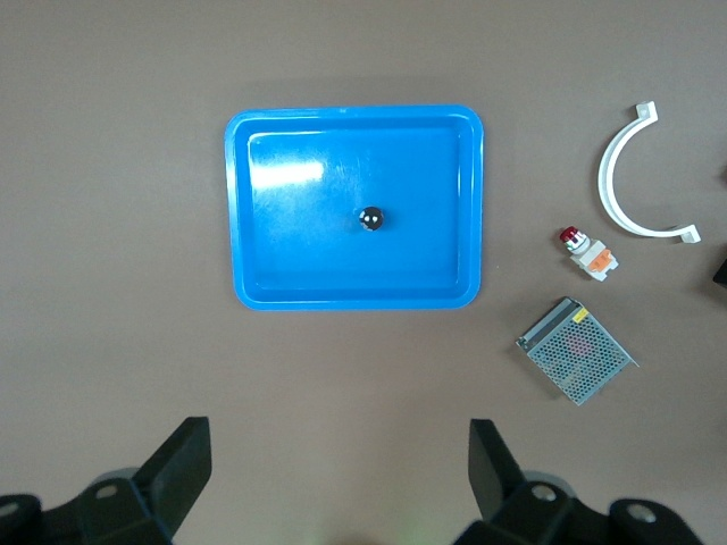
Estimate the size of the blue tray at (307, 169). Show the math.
Real size: about 33.1 cm
Edges: (229, 209), (480, 206)
Apparent size = sqrt((480 - 229)^2 + (209 - 206)^2) = 251 px
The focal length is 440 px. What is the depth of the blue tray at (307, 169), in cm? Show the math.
Distance = focal length * real size / apparent size = 440 * 33.1 / 251 = 58.0 cm
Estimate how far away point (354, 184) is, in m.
0.600
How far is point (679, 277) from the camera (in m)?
0.616
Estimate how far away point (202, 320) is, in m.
0.635
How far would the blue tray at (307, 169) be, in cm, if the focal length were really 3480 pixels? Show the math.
Distance = focal length * real size / apparent size = 3480 * 33.1 / 251 = 458.9 cm
